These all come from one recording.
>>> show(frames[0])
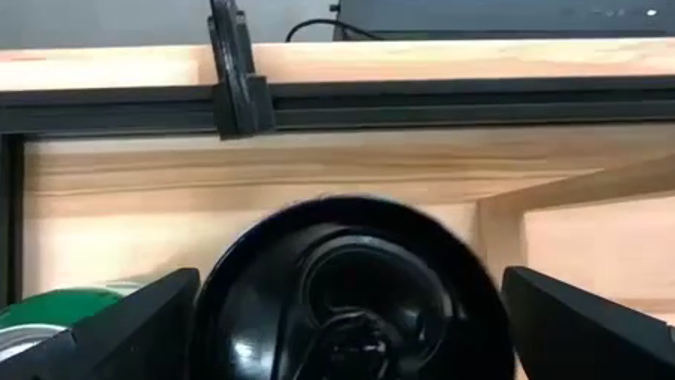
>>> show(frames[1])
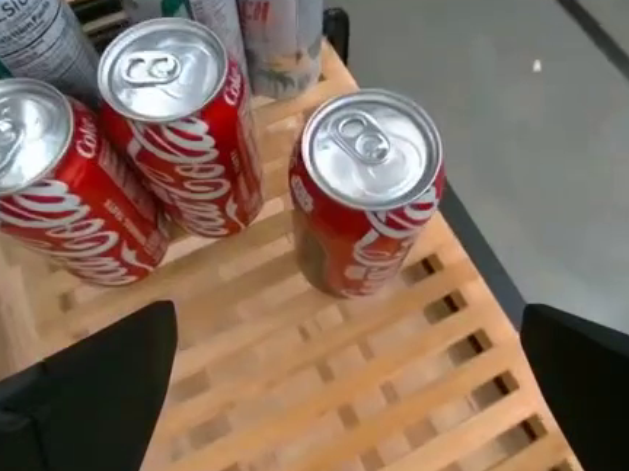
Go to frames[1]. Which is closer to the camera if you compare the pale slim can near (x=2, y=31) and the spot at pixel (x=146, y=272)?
The pale slim can near (x=2, y=31)
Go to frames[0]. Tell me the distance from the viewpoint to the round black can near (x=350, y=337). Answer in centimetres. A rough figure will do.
About 9 centimeters
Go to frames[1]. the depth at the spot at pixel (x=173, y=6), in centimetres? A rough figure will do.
About 22 centimeters
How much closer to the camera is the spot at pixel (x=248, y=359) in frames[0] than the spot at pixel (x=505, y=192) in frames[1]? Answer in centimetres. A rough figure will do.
132 centimeters
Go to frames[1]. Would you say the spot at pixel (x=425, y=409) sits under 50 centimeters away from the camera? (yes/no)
Yes
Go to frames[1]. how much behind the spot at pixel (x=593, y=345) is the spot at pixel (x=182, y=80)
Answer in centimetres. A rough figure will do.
About 11 centimeters
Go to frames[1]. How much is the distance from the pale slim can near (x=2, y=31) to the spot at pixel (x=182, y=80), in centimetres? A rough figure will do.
About 7 centimeters
